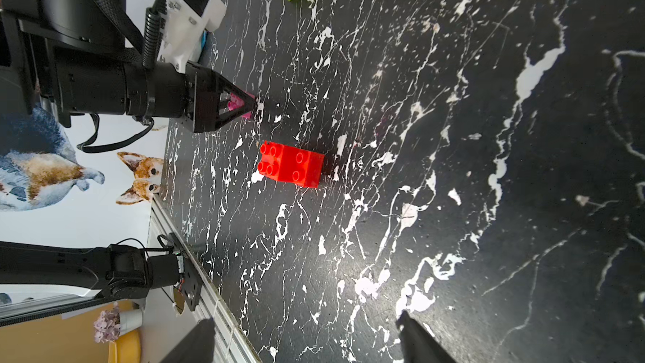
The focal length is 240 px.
Before approaching the red lego located at [292, 165], the arm must first move 1.7 cm to the left and 0.9 cm up.
In the pointing direction, the distance still to close between the jaws and the red lego located at [292, 165] is 15.3 cm.
